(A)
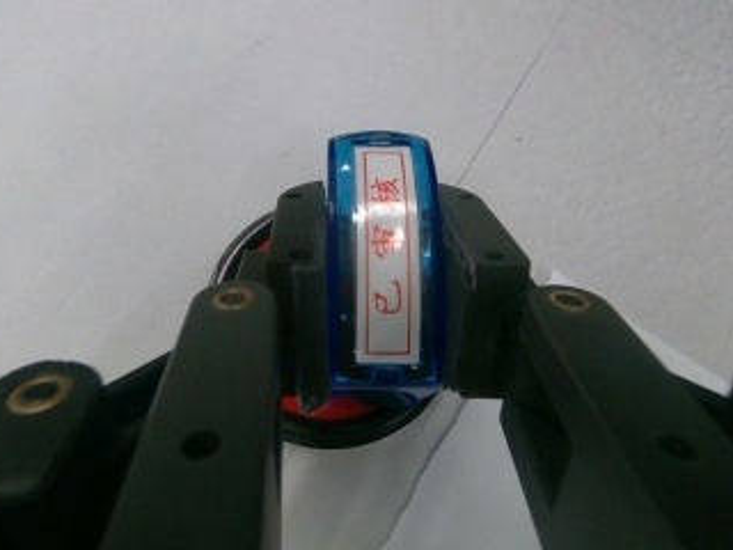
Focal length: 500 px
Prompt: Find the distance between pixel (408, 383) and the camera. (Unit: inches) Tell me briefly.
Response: Approximately 3.4 in.

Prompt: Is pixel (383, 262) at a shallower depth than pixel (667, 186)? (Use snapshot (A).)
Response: yes

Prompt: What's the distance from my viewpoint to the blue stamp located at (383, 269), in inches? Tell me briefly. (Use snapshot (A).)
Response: The depth is 3.1 in.

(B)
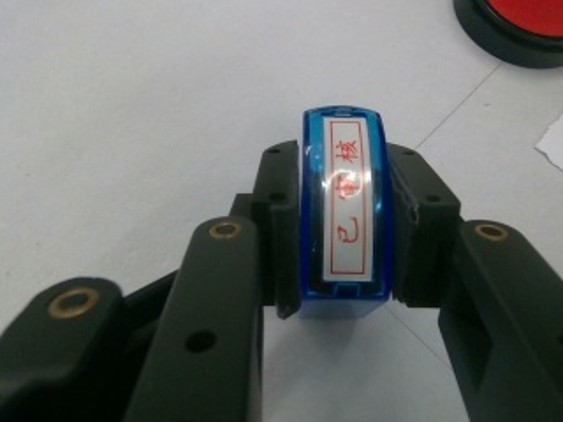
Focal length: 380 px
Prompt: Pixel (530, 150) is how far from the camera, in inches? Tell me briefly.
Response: I'd estimate 5.8 in.

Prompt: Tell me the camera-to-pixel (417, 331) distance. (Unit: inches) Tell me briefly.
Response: About 4.9 in from the camera.

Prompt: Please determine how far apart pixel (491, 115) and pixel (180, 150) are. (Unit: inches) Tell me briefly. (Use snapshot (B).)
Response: Close to 5.0 in.

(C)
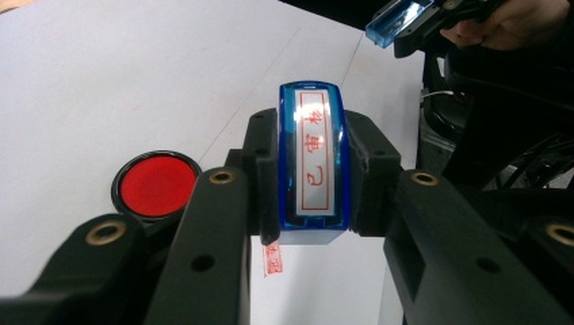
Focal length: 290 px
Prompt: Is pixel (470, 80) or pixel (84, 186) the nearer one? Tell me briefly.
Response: Pixel (84, 186), I think.

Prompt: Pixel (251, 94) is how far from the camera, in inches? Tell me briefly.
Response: Estimated at 13.1 in.

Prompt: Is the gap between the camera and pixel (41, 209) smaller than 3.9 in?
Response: no

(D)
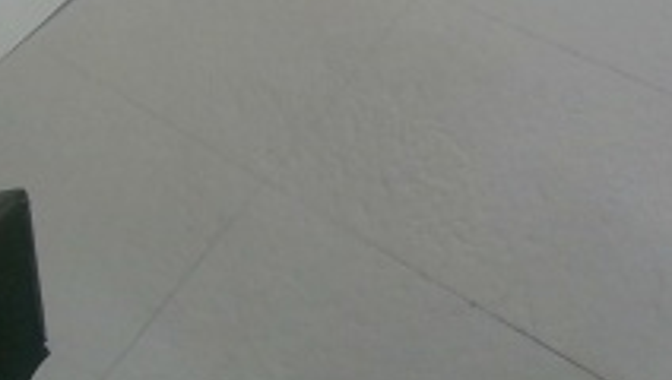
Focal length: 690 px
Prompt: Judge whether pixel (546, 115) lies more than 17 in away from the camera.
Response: no

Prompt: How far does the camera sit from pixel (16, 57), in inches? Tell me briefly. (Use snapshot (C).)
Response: The depth is 11.7 in.

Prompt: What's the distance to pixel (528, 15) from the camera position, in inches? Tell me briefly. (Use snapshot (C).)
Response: It's roughly 9.7 in from the lens.

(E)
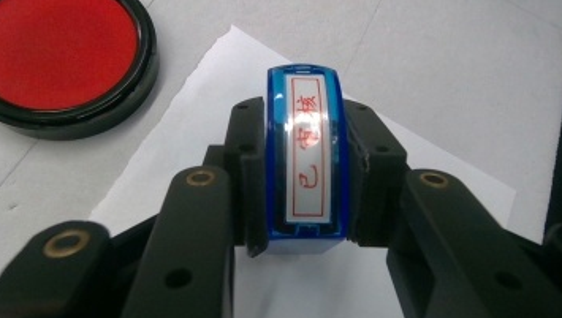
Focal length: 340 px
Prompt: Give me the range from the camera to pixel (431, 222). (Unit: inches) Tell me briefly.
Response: Somewhere near 2.4 in.

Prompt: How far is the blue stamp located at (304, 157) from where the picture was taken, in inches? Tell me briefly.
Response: That's 3.1 in.

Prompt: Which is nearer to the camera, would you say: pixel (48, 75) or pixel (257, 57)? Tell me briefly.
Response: Pixel (48, 75), it seems.

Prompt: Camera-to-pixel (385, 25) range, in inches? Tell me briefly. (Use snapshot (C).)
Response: Roughly 9.1 in from the viewpoint.

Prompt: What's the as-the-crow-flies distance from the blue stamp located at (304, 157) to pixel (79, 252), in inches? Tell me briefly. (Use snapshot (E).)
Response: Close to 1.9 in.

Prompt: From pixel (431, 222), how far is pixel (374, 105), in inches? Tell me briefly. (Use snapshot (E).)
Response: I'd say 3.9 in.

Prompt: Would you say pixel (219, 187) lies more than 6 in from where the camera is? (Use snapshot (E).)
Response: no

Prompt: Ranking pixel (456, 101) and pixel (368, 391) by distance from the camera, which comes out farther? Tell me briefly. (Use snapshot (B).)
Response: Pixel (456, 101) is the farther one.

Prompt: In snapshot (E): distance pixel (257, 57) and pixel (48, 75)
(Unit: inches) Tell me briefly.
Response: Somewhere around 3.1 in.

